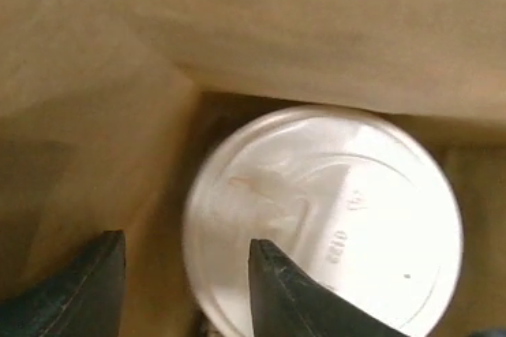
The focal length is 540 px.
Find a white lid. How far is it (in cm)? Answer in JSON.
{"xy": [330, 183], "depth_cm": 16.0}
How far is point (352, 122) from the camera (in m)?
0.157
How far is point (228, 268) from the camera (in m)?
0.165
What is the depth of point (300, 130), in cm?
16.0
